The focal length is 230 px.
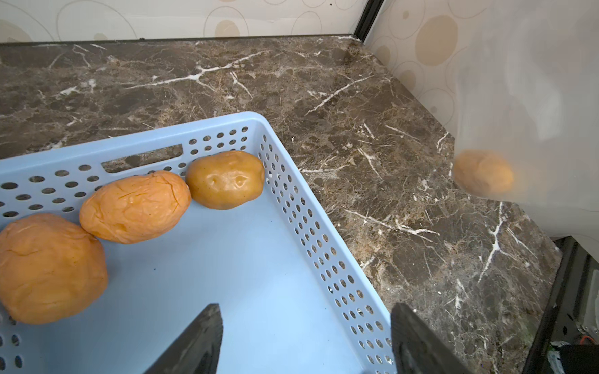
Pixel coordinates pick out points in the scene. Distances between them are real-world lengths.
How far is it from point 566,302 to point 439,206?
0.843ft

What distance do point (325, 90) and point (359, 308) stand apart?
403 mm

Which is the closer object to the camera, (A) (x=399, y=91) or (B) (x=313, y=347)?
(B) (x=313, y=347)

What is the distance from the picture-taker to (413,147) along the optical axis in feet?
1.551

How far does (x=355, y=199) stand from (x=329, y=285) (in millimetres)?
147

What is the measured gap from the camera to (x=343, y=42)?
2.036 feet

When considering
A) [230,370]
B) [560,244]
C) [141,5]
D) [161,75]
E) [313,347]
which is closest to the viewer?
[230,370]

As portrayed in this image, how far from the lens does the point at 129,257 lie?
23.4 cm

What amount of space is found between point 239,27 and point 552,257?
30.98 inches

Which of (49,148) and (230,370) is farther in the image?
(49,148)

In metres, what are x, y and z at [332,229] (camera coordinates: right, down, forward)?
(0.032, 0.039, 0.220)

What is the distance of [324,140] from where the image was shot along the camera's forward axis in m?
0.406

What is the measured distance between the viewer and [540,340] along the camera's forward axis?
0.325m

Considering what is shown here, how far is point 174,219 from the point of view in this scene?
0.231 m

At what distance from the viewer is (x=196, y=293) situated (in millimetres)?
234

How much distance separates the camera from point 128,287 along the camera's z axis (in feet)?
0.727

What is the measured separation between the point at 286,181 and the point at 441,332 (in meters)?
0.274

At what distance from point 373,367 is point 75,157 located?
1.072 feet

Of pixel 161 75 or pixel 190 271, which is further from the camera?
pixel 161 75

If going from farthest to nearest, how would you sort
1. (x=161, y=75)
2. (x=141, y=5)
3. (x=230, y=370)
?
(x=141, y=5) > (x=161, y=75) > (x=230, y=370)

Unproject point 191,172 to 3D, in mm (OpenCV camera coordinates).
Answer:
(-115, -14, 247)

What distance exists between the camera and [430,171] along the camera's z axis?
45.0 cm

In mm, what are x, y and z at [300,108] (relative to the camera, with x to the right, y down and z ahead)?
(2, -140, 430)
